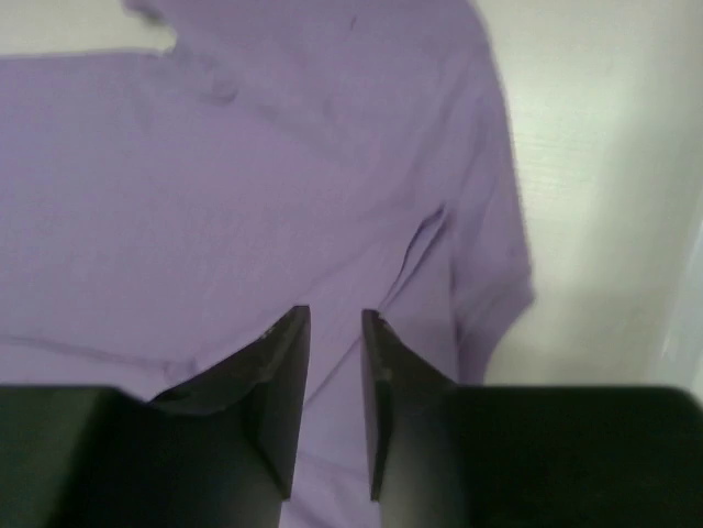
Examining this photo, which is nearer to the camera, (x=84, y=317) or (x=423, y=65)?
(x=423, y=65)

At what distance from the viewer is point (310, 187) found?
28.0 centimetres

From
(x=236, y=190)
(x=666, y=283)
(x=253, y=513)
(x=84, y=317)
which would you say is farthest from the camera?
(x=84, y=317)

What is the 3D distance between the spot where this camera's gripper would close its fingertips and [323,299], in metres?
0.14

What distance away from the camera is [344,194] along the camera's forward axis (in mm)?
274

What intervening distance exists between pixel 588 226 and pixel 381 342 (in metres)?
0.18

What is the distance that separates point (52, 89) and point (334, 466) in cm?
35.9

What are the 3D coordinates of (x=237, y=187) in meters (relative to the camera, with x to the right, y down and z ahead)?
(-0.078, -0.057, 0.295)

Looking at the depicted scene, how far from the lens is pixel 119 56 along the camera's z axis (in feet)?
1.03

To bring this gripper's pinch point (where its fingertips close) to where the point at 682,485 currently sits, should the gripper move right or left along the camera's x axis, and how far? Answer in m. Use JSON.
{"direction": "right", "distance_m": 0.030}

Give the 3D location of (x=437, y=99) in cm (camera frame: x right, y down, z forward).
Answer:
(5.1, -10.0, 25.2)

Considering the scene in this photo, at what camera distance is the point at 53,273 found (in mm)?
352

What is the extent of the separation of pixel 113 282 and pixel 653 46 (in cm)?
38.1

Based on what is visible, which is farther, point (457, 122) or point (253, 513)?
point (457, 122)

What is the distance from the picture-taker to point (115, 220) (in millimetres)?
329

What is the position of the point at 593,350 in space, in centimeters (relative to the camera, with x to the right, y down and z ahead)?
(13.5, 4.4, 23.8)

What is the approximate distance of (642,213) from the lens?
0.740 ft

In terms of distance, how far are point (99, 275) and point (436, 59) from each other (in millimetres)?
294

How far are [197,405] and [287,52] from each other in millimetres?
266

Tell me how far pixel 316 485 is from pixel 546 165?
0.833 ft

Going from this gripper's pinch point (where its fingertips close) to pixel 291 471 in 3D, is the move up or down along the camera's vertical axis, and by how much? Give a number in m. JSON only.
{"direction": "down", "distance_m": 0.040}

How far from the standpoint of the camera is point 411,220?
26.3 cm

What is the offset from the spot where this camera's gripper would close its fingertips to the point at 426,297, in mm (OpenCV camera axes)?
(52, 0, 115)

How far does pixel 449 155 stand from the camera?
9.95 inches

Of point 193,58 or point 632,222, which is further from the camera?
point 193,58

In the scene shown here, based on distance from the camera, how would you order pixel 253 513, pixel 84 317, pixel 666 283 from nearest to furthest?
pixel 253 513 → pixel 666 283 → pixel 84 317

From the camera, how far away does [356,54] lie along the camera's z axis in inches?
10.37
